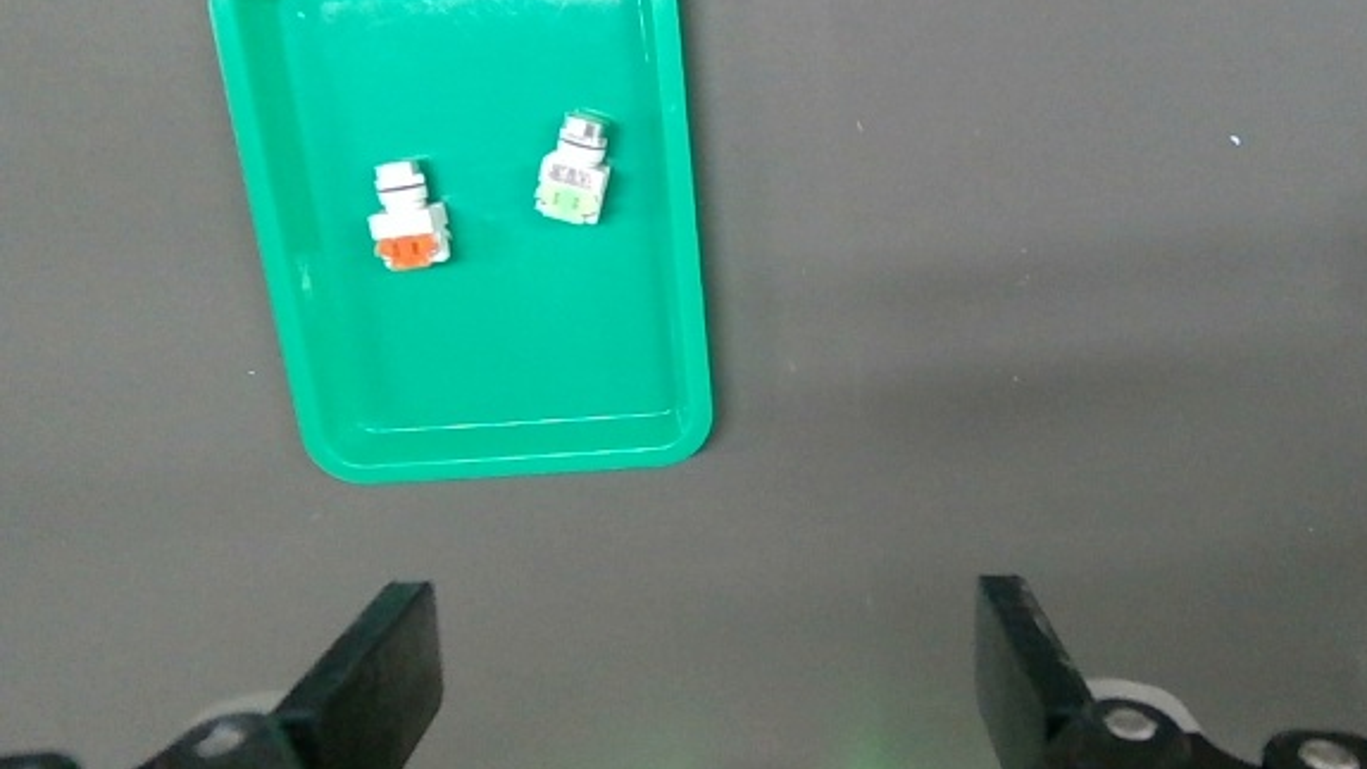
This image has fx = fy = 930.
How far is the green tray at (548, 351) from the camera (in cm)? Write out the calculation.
Physical size ≈ 26.2 cm
Opposite edges: (254, 221), (691, 184)
Size in pixels = √((691 - 254)² + (221 - 184)²) = 439 px
Distance = focal length · physical size / size in pixels = 930 · 26.2 / 439 = 55.5 cm
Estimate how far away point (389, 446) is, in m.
0.600
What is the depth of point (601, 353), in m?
0.598
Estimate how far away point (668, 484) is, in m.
0.626
